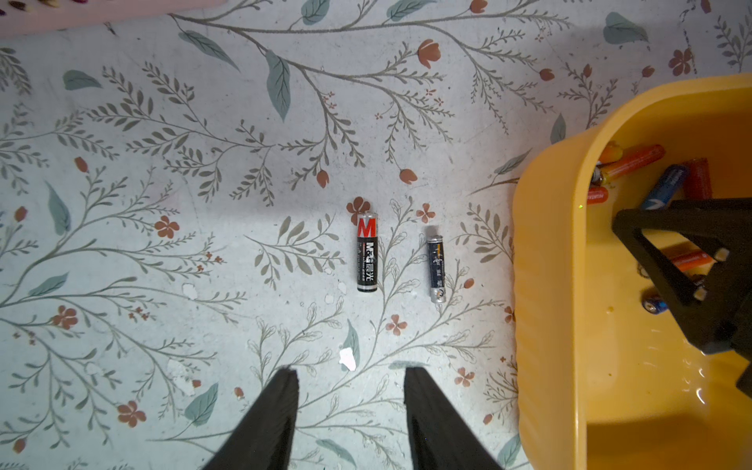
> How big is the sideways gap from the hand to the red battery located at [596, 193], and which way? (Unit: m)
0.153 m to the right
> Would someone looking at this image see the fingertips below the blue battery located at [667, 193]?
Yes
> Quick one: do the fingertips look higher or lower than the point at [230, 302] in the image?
Lower
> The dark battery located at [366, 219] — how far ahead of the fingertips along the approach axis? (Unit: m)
0.092 m
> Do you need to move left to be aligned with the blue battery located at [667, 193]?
No
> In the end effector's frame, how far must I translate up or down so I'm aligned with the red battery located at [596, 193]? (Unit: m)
0.033 m up
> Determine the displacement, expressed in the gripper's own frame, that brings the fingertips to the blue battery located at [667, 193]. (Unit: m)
0.202 m to the right, 0.032 m up, 0.102 m forward
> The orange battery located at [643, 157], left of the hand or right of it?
Right
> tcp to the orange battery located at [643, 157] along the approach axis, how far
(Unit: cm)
11.2 cm
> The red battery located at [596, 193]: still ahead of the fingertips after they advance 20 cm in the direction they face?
No
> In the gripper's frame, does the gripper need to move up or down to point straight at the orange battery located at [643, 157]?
Up
